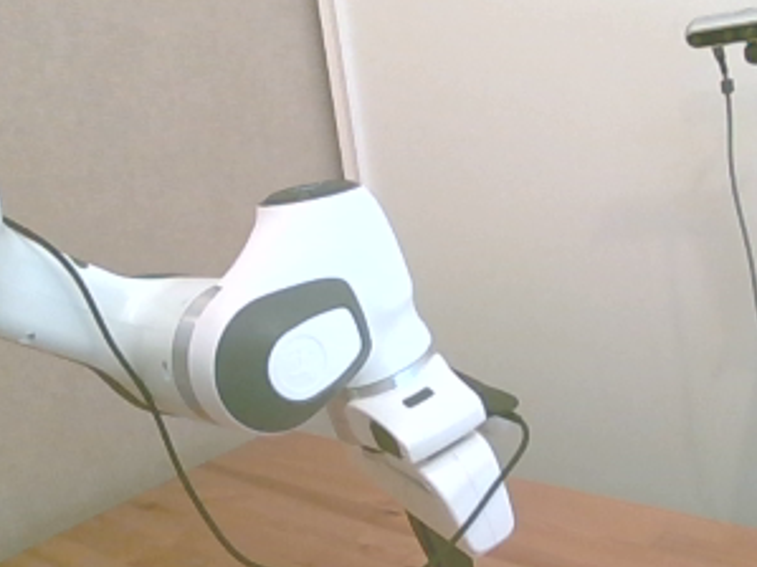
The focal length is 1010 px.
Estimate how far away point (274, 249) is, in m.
0.616
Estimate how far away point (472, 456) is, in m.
0.650
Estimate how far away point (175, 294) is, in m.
0.643
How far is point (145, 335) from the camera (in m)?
0.640
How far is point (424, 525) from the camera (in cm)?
75.0
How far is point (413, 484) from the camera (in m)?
0.701
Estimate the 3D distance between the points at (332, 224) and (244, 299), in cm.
7.7
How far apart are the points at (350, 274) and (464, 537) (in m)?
0.186
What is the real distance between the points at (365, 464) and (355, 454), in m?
0.016
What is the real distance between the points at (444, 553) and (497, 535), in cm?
9.6
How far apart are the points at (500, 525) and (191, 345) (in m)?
0.231
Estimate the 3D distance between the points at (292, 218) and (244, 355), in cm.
9.7
